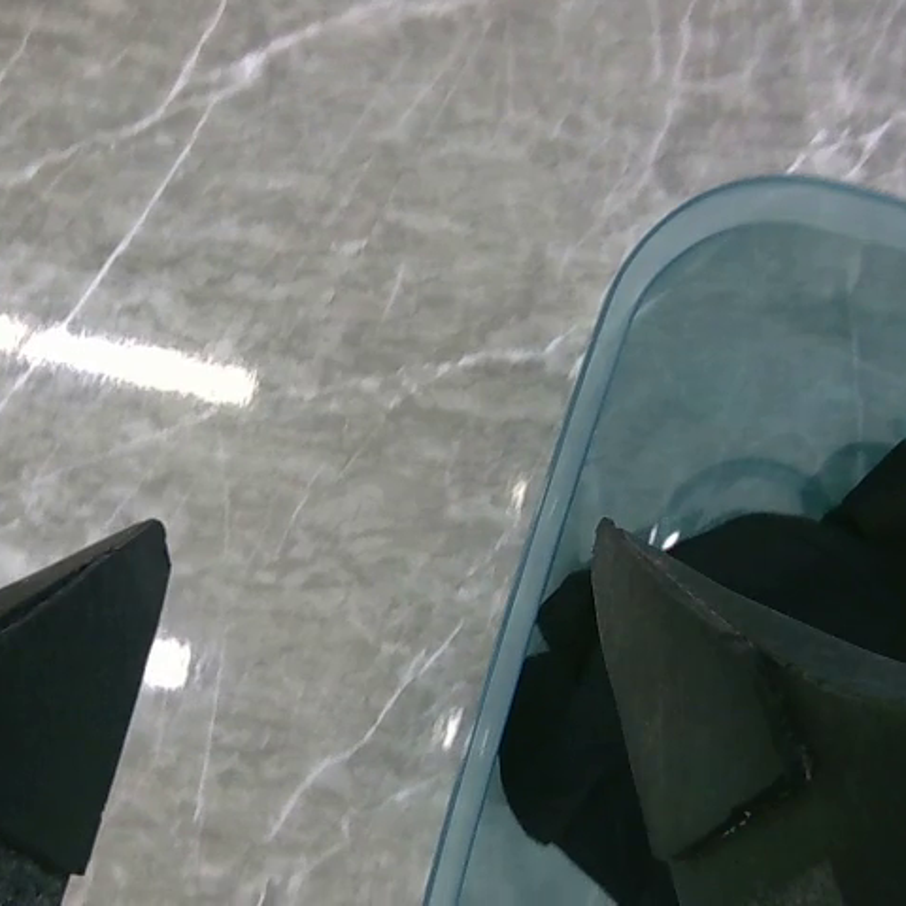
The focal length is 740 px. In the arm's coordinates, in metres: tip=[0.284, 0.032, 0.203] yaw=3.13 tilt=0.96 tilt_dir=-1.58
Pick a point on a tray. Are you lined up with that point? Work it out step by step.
Tray: at (614, 321)
Going straight down, the gripper lands at: (397, 523)
Error right in the image ≈ 0.104 m
Error up in the image ≈ 0.095 m
Image right, in the arm's axes = (cos(yaw), sin(yaw)) = (cos(3.13), sin(3.13)) = (-1.000, 0.012)
Image up, in the arm's axes = (-sin(yaw), cos(yaw)) = (-0.012, -1.000)
Move = error right * image right + error up * image up = 0.104 * (-1.000, 0.012) + 0.095 * (-0.012, -1.000) = (-0.105, -0.094) m
New position = tip + move = (0.284, 0.032) + (-0.105, -0.094) = (0.179, -0.062) m
Distance to move = sqrt((-0.105)^2 + (-0.094)^2) = 0.141 m
Lined up (within 0.02 m)? 0.141 >= 0.02, so no
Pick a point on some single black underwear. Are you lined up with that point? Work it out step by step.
Single black underwear: at (557, 725)
Going straight down, the gripper lands at: (397, 523)
Error right in the image ≈ 0.065 m
Error up in the image ≈ -0.080 m
Image right, in the arm's axes = (cos(yaw), sin(yaw)) = (cos(3.13), sin(3.13)) = (-1.000, 0.012)
Image up, in the arm's axes = (-sin(yaw), cos(yaw)) = (-0.012, -1.000)
Move = error right * image right + error up * image up = 0.065 * (-1.000, 0.012) + (-0.080) * (-0.012, -1.000) = (-0.064, 0.081) m
New position = tip + move = (0.284, 0.032) + (-0.064, 0.081) = (0.220, 0.113) m
Distance to move = sqrt((-0.064)^2 + 0.081^2) = 0.103 m
Lined up (within 0.02 m)? 0.103 >= 0.02, so no
